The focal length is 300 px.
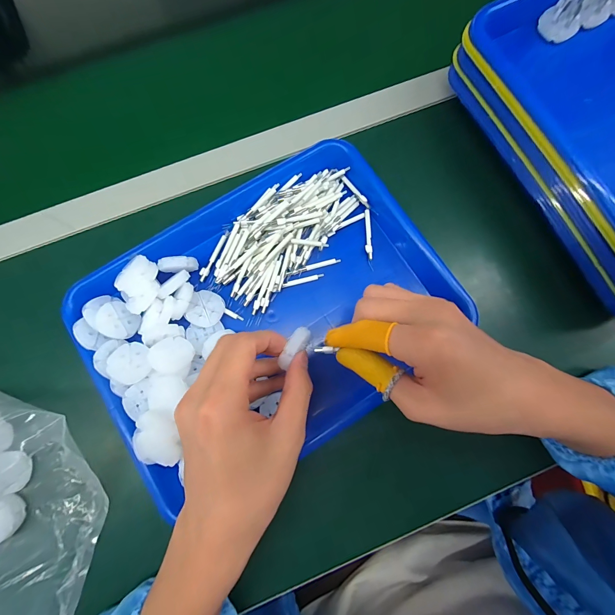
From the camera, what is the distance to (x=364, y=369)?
0.21 metres

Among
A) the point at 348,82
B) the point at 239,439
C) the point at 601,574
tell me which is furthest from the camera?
the point at 348,82

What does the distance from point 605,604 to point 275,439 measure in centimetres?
25.1

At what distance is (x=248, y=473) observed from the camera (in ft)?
0.58

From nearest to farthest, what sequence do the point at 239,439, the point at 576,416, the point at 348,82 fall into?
the point at 239,439 → the point at 576,416 → the point at 348,82

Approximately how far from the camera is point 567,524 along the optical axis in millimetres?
286

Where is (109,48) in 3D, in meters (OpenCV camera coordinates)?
(-0.734, -0.959, 1.114)

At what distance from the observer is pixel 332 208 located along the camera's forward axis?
0.31 metres

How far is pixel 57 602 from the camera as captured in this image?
0.844 ft

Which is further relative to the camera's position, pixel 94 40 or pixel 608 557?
pixel 94 40

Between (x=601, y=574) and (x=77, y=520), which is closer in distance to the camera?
(x=601, y=574)

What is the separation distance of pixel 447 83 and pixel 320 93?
2.920ft

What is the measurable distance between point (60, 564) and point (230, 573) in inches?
8.09

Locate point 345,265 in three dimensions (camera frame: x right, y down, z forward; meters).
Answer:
(0.039, -0.043, 0.308)

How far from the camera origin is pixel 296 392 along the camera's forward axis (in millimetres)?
211

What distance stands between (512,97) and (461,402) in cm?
28.3

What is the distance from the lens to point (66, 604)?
0.844 ft

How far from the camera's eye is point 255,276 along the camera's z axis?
0.30 meters

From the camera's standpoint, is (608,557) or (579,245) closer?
(608,557)

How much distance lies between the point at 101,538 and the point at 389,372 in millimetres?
299

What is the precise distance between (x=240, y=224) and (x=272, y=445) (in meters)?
0.21

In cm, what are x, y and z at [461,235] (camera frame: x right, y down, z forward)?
(16.6, -7.7, 32.6)

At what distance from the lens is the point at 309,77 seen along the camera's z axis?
1.04 m
